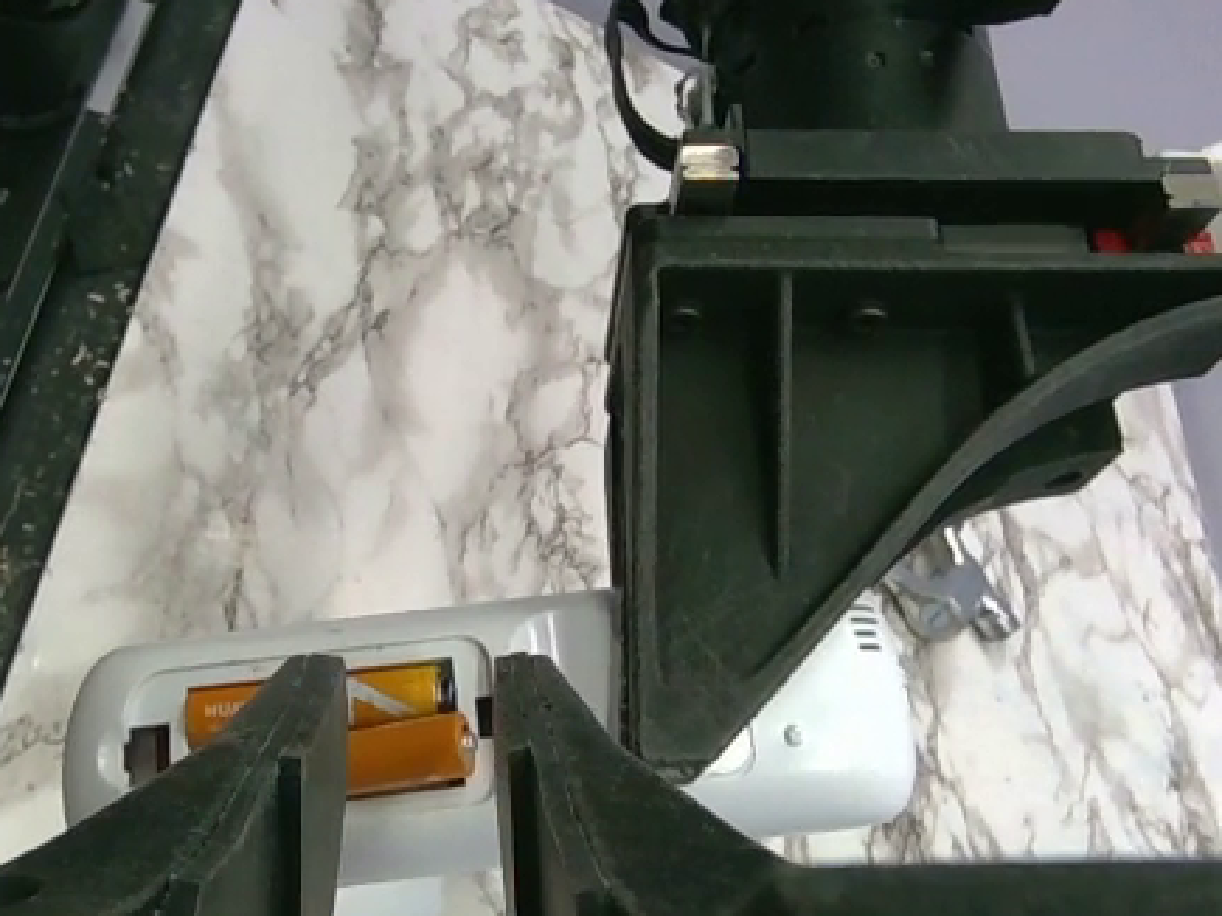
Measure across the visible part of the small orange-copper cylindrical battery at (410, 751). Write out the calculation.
True size ≈ 1.1 cm
Endpoints: (406, 721), (415, 788)
Size in the image = √((415 - 406)² + (788 - 721)²) = 68 px
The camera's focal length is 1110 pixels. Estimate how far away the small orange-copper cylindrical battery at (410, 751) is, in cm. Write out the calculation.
Distance = focal length × true size / size in the image = 1110 × 1.1 / 68 = 18.0 cm
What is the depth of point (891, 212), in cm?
18.2
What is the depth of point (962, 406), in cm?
18.0
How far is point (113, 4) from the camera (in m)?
0.492
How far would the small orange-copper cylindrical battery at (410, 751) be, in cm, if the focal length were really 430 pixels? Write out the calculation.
Distance = focal length × true size / size in the image = 430 × 1.1 / 68 = 7.0 cm
